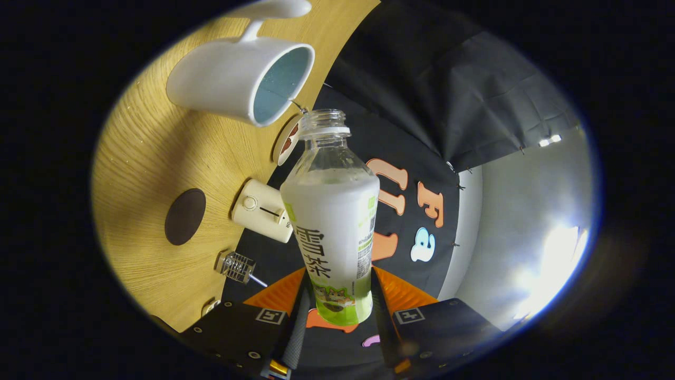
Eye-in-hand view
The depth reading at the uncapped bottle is 80mm.
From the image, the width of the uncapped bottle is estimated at 47mm.
